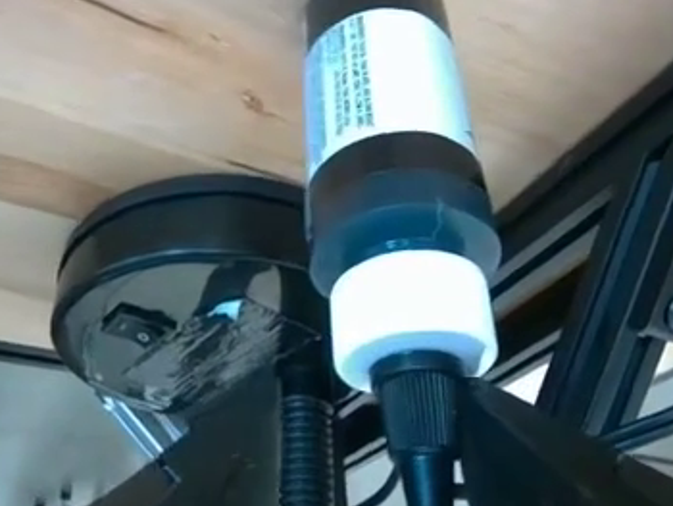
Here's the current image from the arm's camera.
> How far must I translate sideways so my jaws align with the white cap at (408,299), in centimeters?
Right: 0.3 centimeters.
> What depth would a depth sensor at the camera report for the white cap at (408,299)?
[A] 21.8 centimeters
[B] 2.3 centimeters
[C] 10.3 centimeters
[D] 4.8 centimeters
[C] 10.3 centimeters
